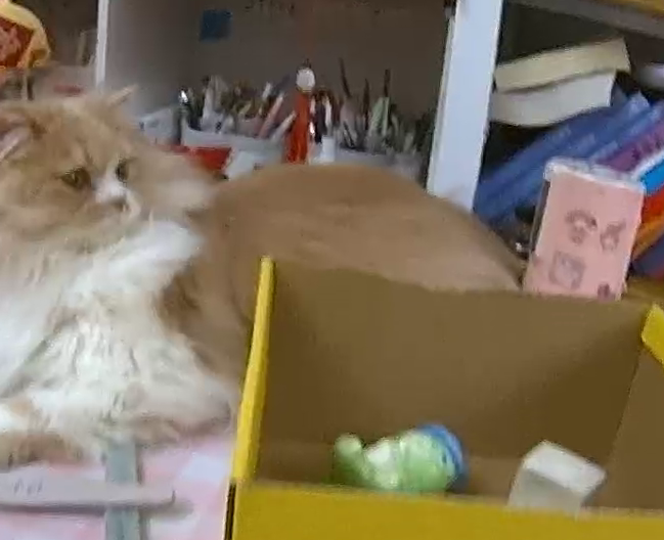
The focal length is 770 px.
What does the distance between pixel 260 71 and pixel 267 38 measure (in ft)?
0.154

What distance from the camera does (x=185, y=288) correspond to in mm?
462

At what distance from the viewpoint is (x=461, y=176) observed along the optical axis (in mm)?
695

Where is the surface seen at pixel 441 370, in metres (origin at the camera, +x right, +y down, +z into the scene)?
(0.063, 0.057, 0.435)

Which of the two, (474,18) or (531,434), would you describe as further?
(474,18)

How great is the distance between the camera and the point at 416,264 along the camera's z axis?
54.6 centimetres

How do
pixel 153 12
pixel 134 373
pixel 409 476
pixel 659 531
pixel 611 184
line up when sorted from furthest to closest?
1. pixel 153 12
2. pixel 611 184
3. pixel 134 373
4. pixel 409 476
5. pixel 659 531

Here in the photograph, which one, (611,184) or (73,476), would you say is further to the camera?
(611,184)

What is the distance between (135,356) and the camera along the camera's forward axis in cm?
42.9

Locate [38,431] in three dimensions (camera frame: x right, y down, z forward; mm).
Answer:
(-163, 85, 395)

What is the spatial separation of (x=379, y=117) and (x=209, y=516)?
62.8cm

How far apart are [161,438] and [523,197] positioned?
0.468 m

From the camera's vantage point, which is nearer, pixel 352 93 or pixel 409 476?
pixel 409 476

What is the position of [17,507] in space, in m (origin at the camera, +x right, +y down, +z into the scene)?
(-0.163, 0.118, 0.357)

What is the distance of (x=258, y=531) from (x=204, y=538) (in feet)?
0.480

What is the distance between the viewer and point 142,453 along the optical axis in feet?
1.358

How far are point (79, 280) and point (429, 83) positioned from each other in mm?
619

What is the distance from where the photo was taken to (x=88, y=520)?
14.00 inches

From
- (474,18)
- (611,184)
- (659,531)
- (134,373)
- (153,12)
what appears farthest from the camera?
(153,12)

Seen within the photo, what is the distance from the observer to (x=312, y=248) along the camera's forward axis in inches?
20.70

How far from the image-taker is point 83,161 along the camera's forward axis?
1.397 ft

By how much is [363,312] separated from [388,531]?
8.06 inches

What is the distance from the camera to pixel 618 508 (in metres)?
0.426
